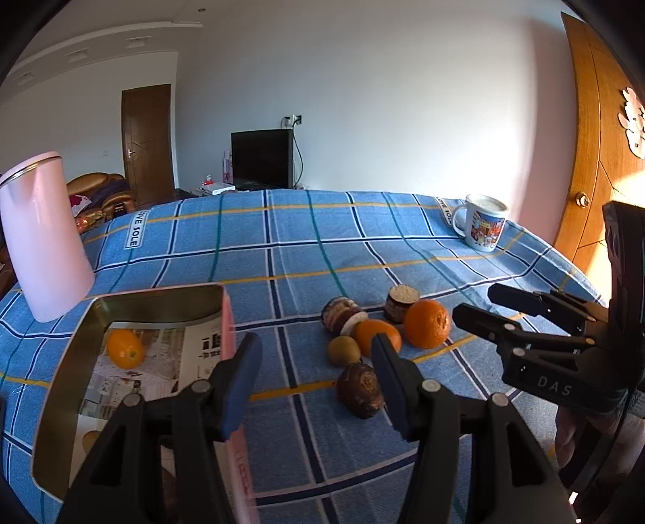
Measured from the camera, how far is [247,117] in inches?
72.86

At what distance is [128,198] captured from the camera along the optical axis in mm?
2333

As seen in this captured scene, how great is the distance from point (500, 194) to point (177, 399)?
129.7cm

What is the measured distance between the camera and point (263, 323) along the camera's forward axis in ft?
0.76

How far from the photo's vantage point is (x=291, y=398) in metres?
0.17

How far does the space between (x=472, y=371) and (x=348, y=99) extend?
153.7 cm

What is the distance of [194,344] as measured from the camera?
19.8 cm

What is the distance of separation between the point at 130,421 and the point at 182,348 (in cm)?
15.9

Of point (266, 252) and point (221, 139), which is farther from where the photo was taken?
point (221, 139)

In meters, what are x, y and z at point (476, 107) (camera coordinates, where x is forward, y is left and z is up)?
(0.764, -0.751, 0.785)

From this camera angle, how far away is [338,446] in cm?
13.4

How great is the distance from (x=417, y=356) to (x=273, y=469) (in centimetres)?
15.4

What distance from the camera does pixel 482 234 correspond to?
399 millimetres

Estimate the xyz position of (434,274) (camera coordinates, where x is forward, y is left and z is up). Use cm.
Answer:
(32.4, -17.0, 0.2)

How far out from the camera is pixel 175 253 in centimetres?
32.9

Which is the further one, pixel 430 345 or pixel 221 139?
pixel 221 139

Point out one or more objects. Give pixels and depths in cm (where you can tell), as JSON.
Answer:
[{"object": "wooden door", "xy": [593, 161]}, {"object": "orange", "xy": [125, 349], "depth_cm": 15.3}, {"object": "dark brown fruit", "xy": [360, 390], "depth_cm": 14.9}, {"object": "pink kettle", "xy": [40, 238]}, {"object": "pink tin box", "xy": [226, 324], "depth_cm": 17.3}, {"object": "kiwi", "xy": [344, 351], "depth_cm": 18.6}]

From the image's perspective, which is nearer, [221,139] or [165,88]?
[221,139]
